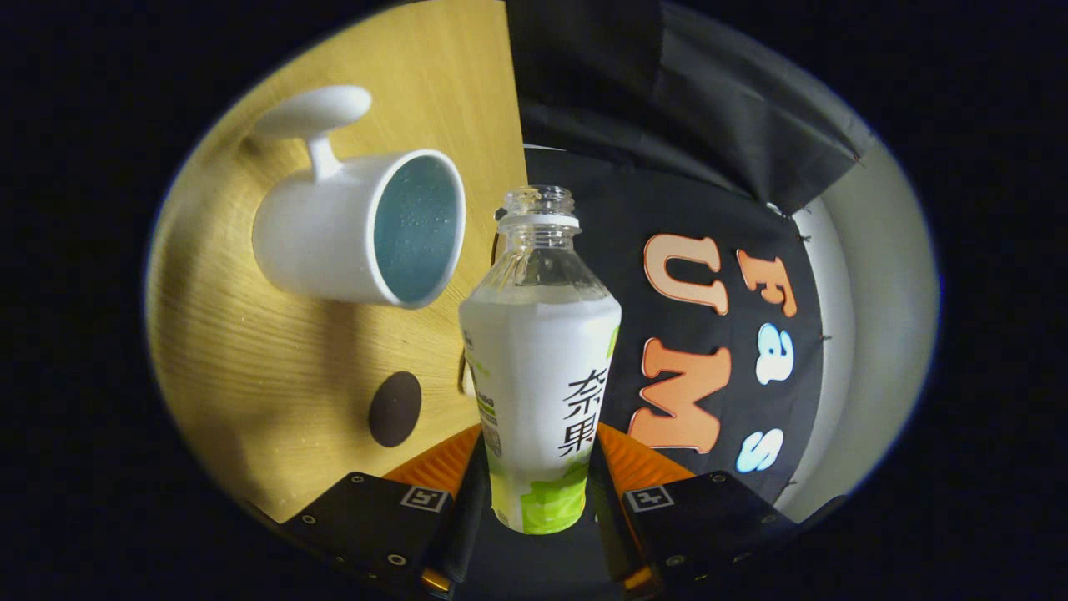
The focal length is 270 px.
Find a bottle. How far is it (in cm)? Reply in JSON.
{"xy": [539, 311], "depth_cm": 7.7}
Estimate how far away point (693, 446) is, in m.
0.545
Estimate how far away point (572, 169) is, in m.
0.805
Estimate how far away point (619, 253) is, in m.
0.722
